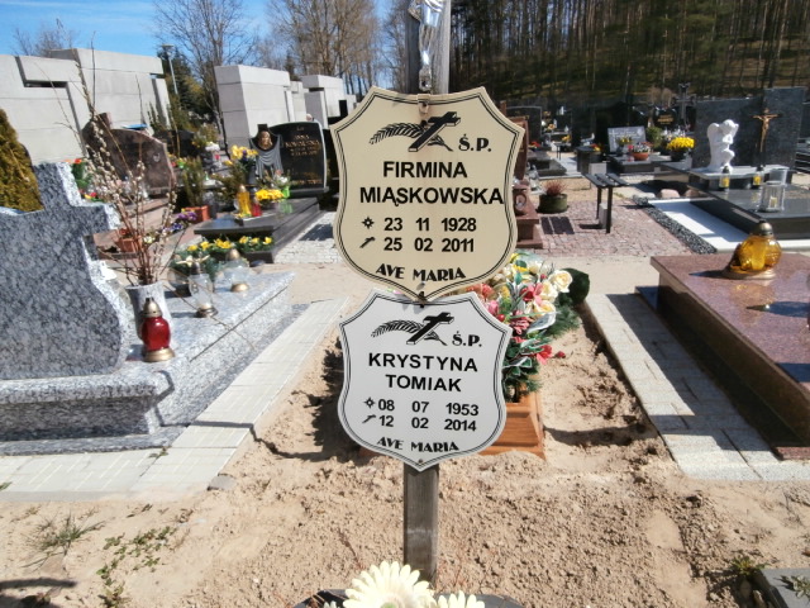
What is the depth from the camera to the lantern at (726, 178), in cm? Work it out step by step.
Edges: (726, 163), (723, 190)
Actual size across the view: about 32.2 cm
Apparent size = sqrt((726 - 723)^2 + (190 - 163)^2) = 27 px
Focal length: about 560 px
Distance from the camera = focal length * actual size / apparent size = 560 * 32.2 / 27 = 667.9 cm
